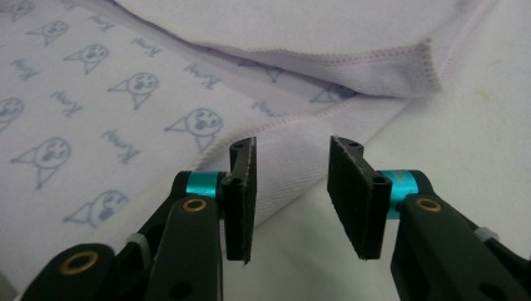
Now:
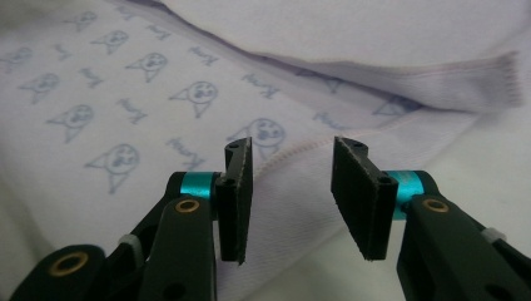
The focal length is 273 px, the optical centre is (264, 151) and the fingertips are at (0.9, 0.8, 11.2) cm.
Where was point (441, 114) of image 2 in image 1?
[373, 101]
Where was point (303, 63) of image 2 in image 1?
[243, 53]
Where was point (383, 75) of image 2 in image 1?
[316, 63]
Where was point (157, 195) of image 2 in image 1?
[87, 188]
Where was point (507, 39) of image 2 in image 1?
[437, 29]
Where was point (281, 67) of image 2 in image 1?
[224, 57]
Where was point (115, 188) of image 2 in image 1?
[43, 183]
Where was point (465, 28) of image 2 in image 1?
[401, 20]
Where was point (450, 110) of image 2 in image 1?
[381, 97]
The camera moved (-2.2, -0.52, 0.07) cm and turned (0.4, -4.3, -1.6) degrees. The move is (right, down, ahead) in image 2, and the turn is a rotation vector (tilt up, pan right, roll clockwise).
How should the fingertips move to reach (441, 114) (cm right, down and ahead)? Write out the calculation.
In image 1: (373, 101)
Lens distortion: small
With the camera's turn undone = (373, 101) rotated by (-0.4, 4.3, 1.6) degrees = (399, 105)
Disparity in x = 399 − 441 = -42 px
Pixels from centre = 399 − 264 = 135 px
Depth = (focal length × move right − pixels from centre × move ahead) / disparity = (273 × (-2.2) − 135 × 0.07) / (-42) = (-600.6 − 9.45) / (-42) = -610.05 / (-42) = 14.5 cm
Right of the camera = (x − centre x) × depth / focal length = (441 − 264) × 14.5 / 273 = 9.4 cm
Down from the camera = (y − centre y) × depth / focal length = (114 − 151) × 14.5 / 273 = -2.0 cm
Offset = (right, down, depth) − fingertips = (9.4, -2.0, 14.5) − (0.9, 0.8, 11.2) = (8.5, -2.8, 3.3) cm
Is that point where the fingertips would close? no
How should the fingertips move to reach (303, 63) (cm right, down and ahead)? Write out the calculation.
In image 1: (243, 53)
Lens distortion: small
With the camera's turn undone = (243, 53) rotated by (-0.4, 4.3, 1.6) degrees = (266, 55)
Disparity in x = 266 − 303 = -37 px
Pixels from centre = 266 − 264 = 2 px
Depth = (focal length × move right − pixels from centre × move ahead) / disparity = (273 × (-2.2) − 2 × 0.07) / (-37) = (-600.6 − 0.14) / (-37) = -600.74 / (-37) = 16.2 cm
Right of the camera = (x − centre x) × depth / focal length = (303 − 264) × 16.2 / 273 = 2.3 cm
Down from the camera = (y − centre y) × depth / focal length = (63 − 151) × 16.2 / 273 = -5.2 cm
Offset = (right, down, depth) − fingertips = (2.3, -5.2, 16.2) − (0.9, 0.8, 11.2) = (1.4, -6.0, 5.0) cm
Is that point where the fingertips would close? no
